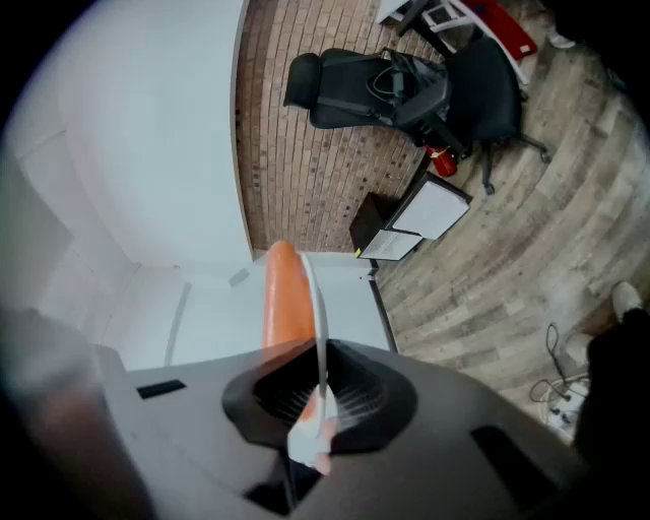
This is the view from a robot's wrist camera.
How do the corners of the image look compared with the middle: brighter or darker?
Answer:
Darker, nearly black
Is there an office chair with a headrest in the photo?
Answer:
Yes, there is
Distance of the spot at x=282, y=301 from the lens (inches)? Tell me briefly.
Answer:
Roughly 4.5 inches from the viewpoint.
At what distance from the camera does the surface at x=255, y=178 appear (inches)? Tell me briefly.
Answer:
Its depth is about 39.2 inches.
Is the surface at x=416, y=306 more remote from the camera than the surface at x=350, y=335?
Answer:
No.
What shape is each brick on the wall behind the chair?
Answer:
Rectangular
